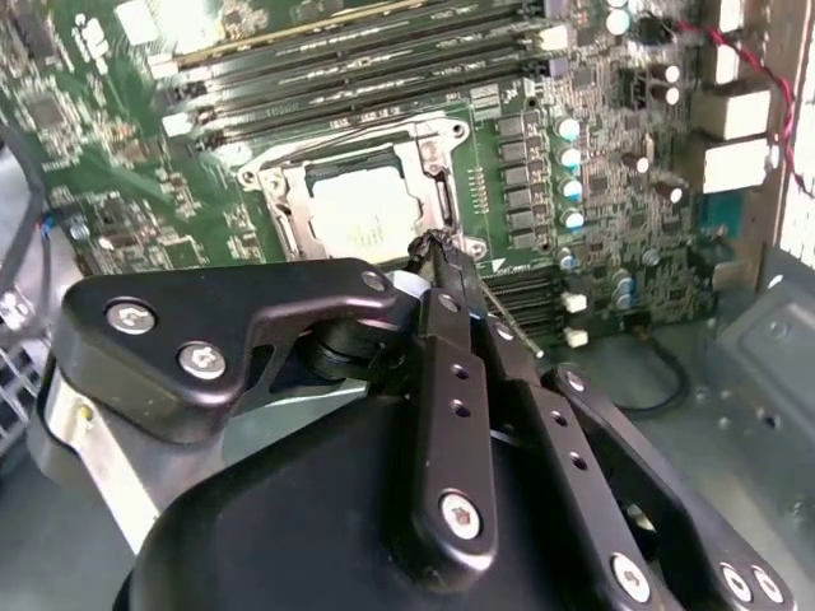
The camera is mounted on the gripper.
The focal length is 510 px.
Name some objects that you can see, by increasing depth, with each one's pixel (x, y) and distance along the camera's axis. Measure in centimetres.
1. red and black cable: [786, 135]; 18.2 cm
2. green motherboard: [544, 136]; 21.6 cm
3. black cable: [681, 392]; 21.7 cm

